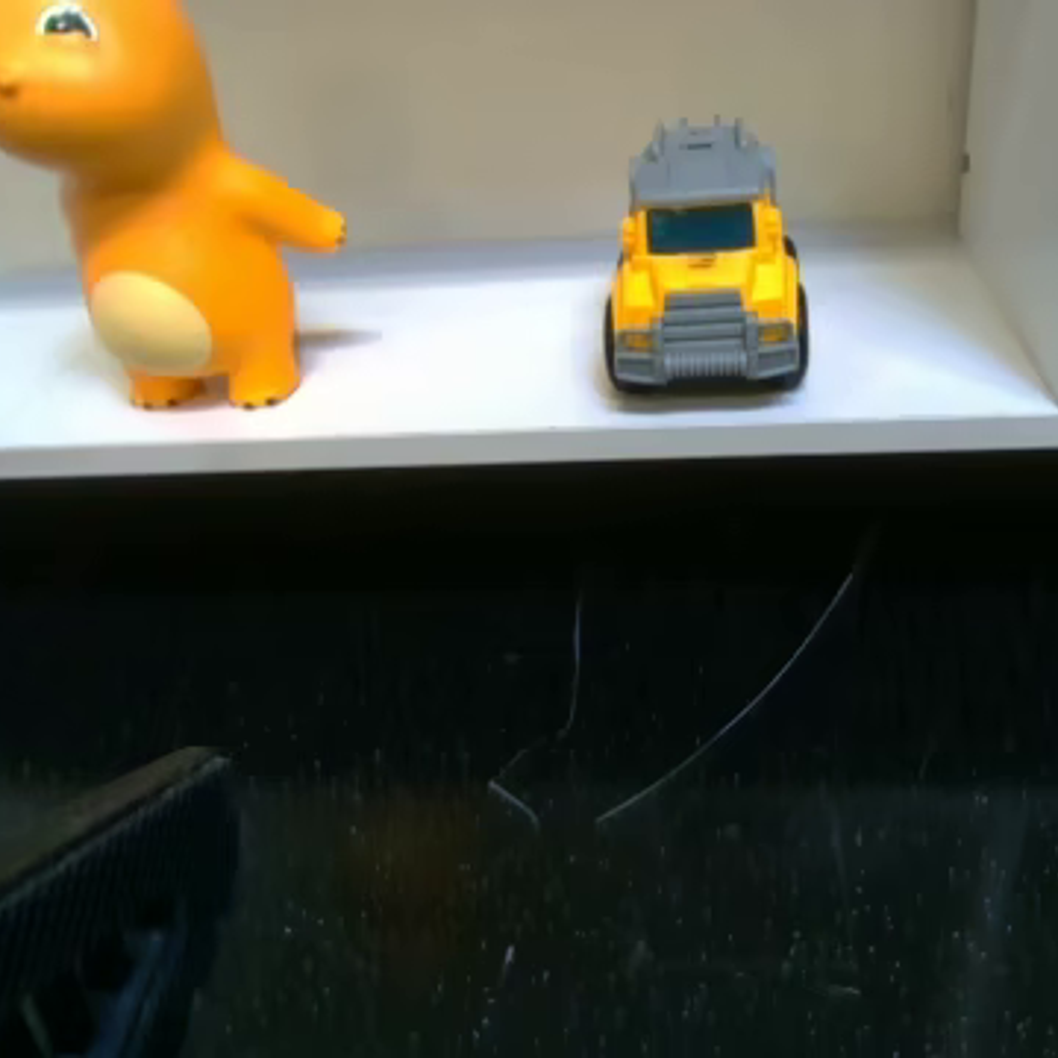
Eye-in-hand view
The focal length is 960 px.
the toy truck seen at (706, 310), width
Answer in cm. 5.2 centimetres
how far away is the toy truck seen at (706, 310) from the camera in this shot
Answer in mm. 279 millimetres
